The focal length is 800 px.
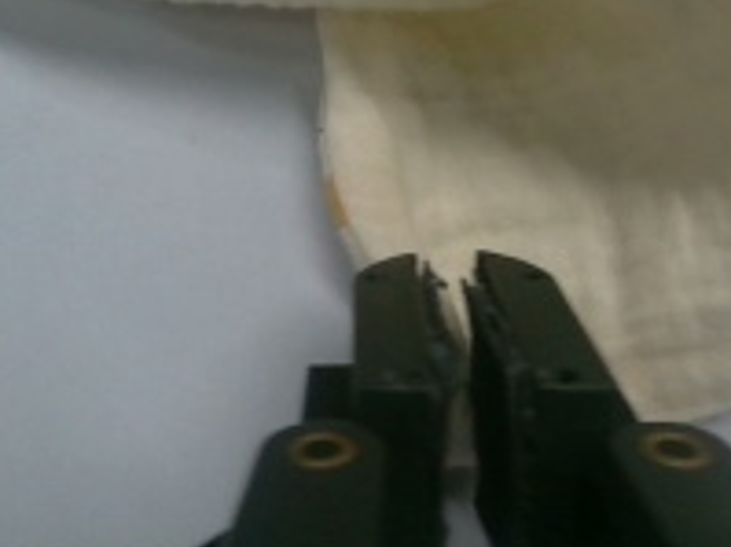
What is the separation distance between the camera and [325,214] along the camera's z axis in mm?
127

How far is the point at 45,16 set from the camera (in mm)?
149

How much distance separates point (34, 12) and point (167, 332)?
7.1 centimetres

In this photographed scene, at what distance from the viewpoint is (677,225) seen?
10.0cm

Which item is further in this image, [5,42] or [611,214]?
[5,42]

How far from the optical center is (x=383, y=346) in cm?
8.0

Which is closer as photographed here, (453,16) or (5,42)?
(453,16)

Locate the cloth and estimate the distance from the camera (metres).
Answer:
(629, 71), 0.106 metres

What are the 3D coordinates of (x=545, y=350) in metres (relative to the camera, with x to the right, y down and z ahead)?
(0.018, 0.008, 0.079)

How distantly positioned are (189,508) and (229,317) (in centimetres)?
2.9

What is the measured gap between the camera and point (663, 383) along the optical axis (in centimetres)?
9.5

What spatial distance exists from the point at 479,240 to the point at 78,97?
7.9 centimetres

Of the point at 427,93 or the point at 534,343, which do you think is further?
the point at 427,93

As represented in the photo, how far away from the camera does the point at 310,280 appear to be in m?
0.125

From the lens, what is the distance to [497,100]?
0.388 ft

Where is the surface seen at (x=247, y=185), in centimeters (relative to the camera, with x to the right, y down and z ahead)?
(-2.0, -1.5, 13.5)

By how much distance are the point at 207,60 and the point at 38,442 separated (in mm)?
72

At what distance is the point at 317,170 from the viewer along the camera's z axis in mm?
133
